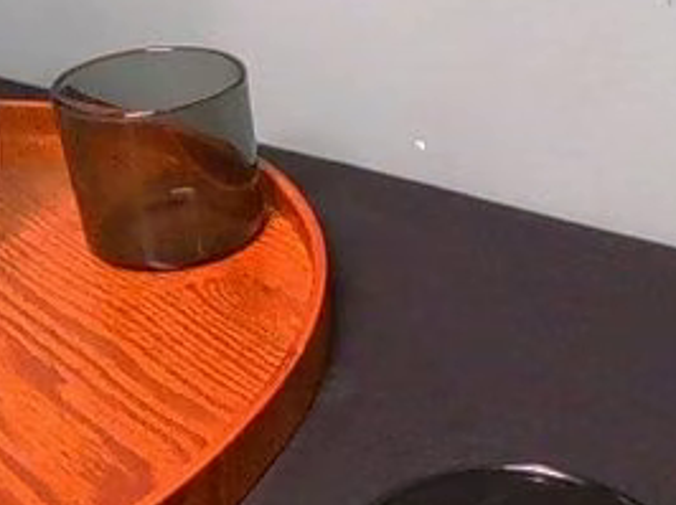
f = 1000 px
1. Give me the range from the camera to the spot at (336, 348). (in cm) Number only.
32.2
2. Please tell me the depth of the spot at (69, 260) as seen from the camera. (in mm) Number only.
381
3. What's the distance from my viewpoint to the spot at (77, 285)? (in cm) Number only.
36.5
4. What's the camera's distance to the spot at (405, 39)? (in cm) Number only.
41.1
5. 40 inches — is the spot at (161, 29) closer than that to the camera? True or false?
true
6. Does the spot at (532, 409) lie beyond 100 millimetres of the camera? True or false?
true
